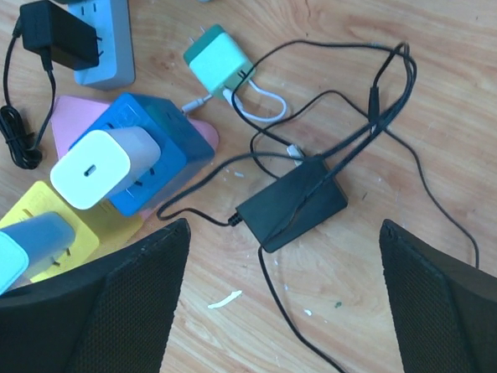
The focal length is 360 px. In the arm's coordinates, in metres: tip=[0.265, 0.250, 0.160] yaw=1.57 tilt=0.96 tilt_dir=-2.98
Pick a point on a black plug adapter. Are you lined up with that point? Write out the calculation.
Black plug adapter: at (58, 36)
Going straight down, the gripper lands at: (325, 219)
Error right in the image ~ -0.195 m
Error up in the image ~ 0.136 m
Image right, in the arm's axes = (cos(yaw), sin(yaw)) = (cos(1.57), sin(1.57)) = (0.001, 1.000)
Image up, in the arm's axes = (-sin(yaw), cos(yaw)) = (-1.000, 0.001)
Move = error right * image right + error up * image up = -0.195 * (0.001, 1.000) + 0.136 * (-1.000, 0.001) = (-0.136, -0.195) m
New position = tip + move = (0.265, 0.250) + (-0.136, -0.195) = (0.129, 0.055) m
Length of the move = sqrt((-0.136)**2 + (-0.195)**2) = 0.238 m
Lined up (within 0.02 m)? 0.238 >= 0.02, so no
